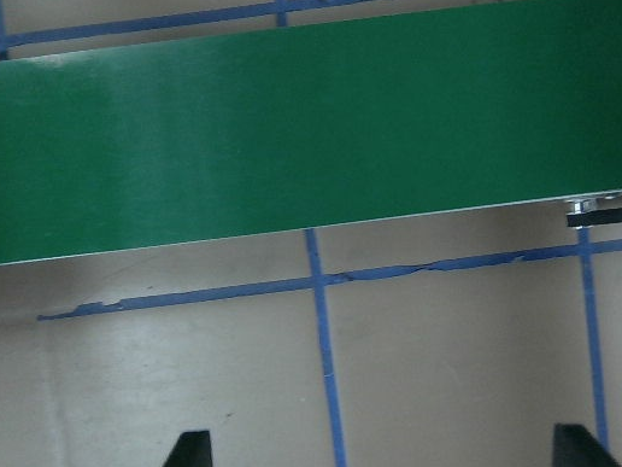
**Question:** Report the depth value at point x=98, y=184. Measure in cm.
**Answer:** About 42.2cm from the camera.

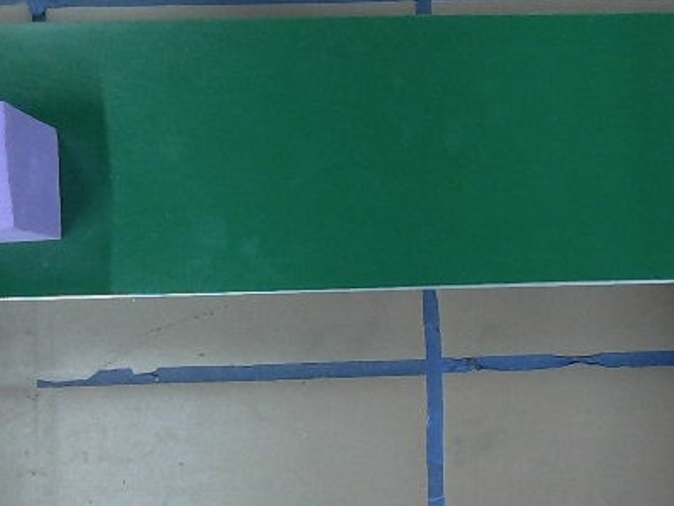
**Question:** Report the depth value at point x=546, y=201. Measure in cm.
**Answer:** About 42.4cm from the camera.

